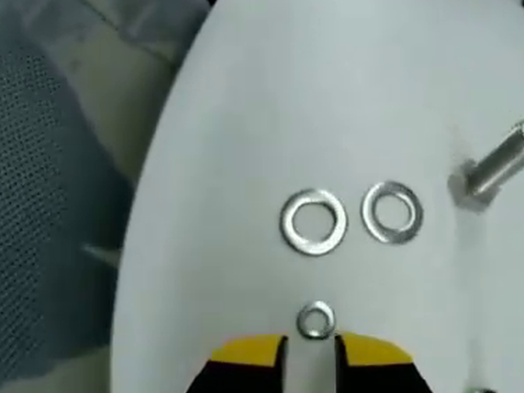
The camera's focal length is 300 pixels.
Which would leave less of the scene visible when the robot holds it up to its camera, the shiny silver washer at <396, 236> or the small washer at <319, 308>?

the shiny silver washer

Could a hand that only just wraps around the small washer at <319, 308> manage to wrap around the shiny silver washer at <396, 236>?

no

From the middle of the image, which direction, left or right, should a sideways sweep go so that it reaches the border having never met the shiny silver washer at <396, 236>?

left

